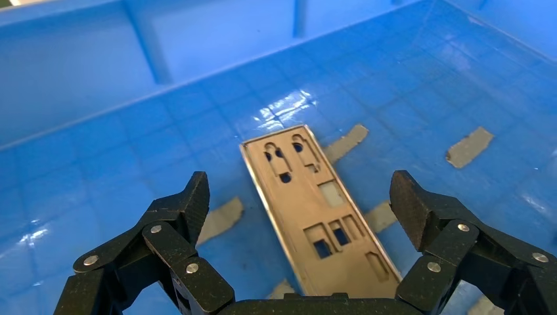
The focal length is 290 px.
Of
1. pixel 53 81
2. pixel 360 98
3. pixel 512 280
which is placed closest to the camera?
pixel 512 280

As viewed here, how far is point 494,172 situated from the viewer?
0.190 m

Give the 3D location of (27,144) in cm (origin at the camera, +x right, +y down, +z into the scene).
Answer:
(-17.1, -1.2, 19.2)

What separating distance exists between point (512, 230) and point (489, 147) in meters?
0.061

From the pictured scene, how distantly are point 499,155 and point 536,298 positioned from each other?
15.0cm

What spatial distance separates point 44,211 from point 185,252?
13.0 centimetres

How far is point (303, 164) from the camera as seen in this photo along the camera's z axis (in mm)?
188

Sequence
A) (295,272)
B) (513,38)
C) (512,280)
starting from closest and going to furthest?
(512,280) → (295,272) → (513,38)

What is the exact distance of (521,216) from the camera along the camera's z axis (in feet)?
0.569

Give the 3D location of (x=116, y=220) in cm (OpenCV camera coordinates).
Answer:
(-9.4, 3.4, 16.3)

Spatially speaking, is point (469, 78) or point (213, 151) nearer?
point (213, 151)

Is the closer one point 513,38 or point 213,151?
point 213,151

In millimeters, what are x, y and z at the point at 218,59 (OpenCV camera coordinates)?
(-48, -81, 226)

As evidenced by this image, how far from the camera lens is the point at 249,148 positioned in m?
0.194

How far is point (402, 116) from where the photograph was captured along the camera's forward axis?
8.52 inches

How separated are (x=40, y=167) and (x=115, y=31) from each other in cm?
10.0

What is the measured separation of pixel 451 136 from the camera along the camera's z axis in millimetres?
206

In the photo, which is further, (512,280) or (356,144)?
(356,144)

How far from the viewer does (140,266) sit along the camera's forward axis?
3.87 inches

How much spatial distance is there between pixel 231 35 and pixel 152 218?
0.518ft

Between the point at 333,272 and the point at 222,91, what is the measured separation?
153 millimetres

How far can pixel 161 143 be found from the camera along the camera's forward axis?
19.6 centimetres

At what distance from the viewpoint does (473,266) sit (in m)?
0.099
